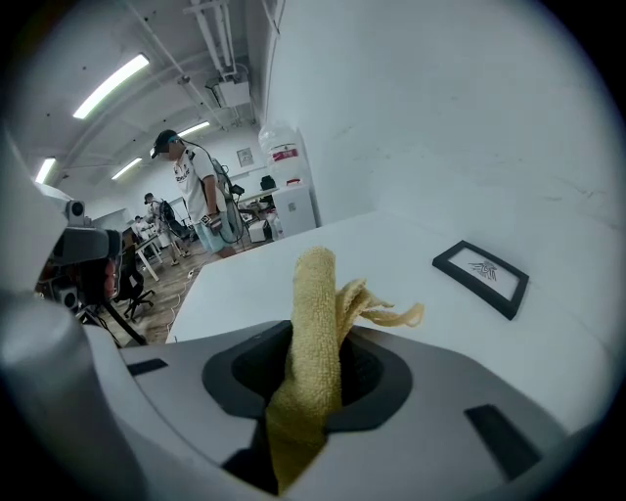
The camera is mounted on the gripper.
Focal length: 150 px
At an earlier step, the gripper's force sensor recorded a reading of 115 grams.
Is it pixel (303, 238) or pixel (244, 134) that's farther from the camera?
pixel (244, 134)
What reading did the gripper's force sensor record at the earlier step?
The force sensor recorded a reading of 115 grams.
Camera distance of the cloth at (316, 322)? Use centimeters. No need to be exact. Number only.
7
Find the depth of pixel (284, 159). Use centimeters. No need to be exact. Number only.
102
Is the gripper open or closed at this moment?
The gripper appears to be closed around an item.
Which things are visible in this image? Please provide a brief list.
Yellow cloth, black-framed picture, white table, people, water dispenser, ceiling lights
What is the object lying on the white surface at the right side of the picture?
It is a black frame containing a dark design on a white background.
